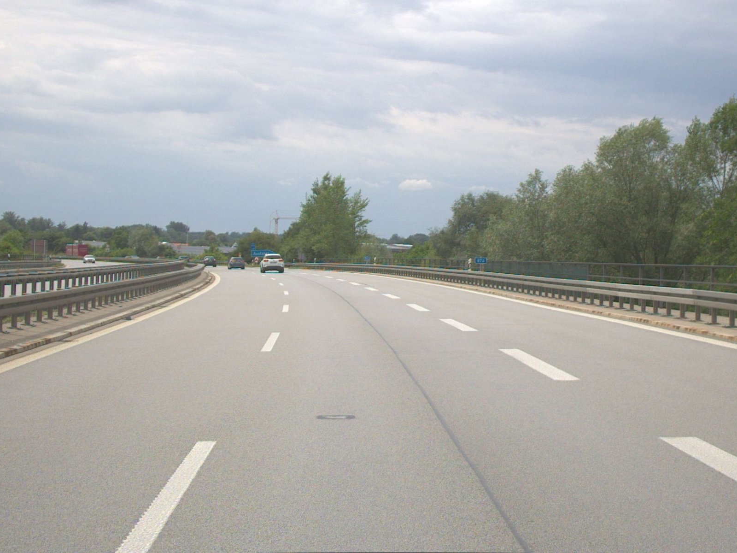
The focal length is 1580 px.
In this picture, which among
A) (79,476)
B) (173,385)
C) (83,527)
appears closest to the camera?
(83,527)

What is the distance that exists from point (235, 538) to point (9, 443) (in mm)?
4530

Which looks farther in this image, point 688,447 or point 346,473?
point 688,447

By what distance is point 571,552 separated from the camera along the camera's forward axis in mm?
7794

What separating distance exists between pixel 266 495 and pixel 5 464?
240 centimetres

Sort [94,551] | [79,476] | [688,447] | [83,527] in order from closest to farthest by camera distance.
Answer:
[94,551], [83,527], [79,476], [688,447]

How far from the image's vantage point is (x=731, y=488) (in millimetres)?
9903

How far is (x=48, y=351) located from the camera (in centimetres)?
2415

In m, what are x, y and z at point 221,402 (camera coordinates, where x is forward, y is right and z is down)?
(15.77, -1.46, 1.24)

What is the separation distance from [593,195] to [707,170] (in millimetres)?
6096

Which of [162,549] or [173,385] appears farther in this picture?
[173,385]

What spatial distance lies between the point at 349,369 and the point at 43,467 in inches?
371

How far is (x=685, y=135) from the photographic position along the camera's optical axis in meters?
79.7

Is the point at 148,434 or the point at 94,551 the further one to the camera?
the point at 148,434

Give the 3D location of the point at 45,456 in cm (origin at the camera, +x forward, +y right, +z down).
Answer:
(1166, -238, 132)

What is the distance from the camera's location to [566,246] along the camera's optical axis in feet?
257

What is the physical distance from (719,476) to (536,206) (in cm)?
6971

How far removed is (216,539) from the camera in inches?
324

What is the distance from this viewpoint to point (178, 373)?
19.6 meters

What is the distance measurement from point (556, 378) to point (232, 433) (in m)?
6.37

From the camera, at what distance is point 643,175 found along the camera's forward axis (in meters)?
77.4

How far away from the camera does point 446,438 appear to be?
501 inches

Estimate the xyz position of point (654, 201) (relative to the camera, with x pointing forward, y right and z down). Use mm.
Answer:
(75713, 13753, -3603)
